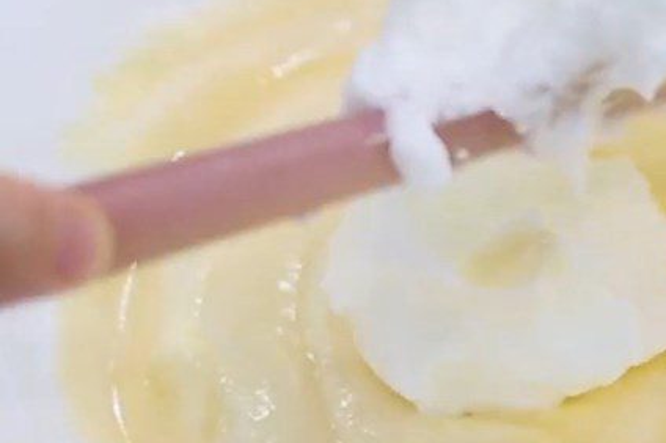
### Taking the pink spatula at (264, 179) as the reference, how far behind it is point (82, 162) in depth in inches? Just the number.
3.4

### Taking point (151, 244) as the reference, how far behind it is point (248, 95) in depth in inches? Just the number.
5.2

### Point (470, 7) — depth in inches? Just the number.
17.1

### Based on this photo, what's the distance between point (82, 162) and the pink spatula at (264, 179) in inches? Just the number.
3.8

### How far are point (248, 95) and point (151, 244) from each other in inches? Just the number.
5.3

